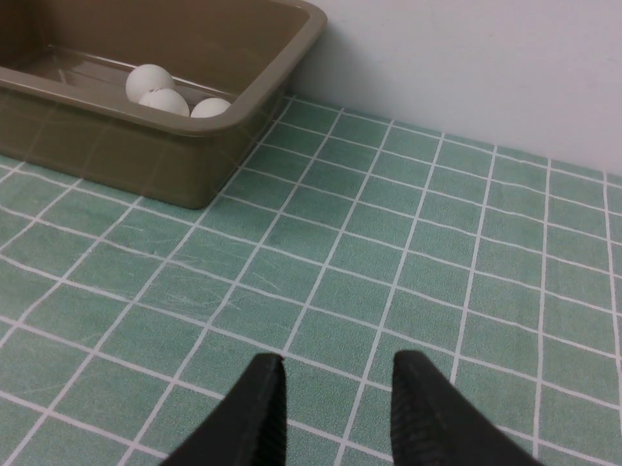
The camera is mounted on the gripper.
The actual distance between the surface at 556,218 and the surface at 82,334 is close to 35.9 centimeters.
The depth of the surface at 493,367 is 34.7 centimeters.
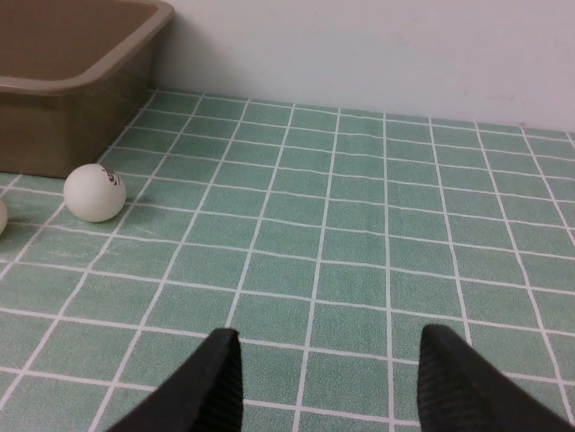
The actual distance between the surface at 450,153 and the surface at 413,218 is close to 12.6 centimeters.
The depth of the surface at 454,338 is 10.4 centimeters.
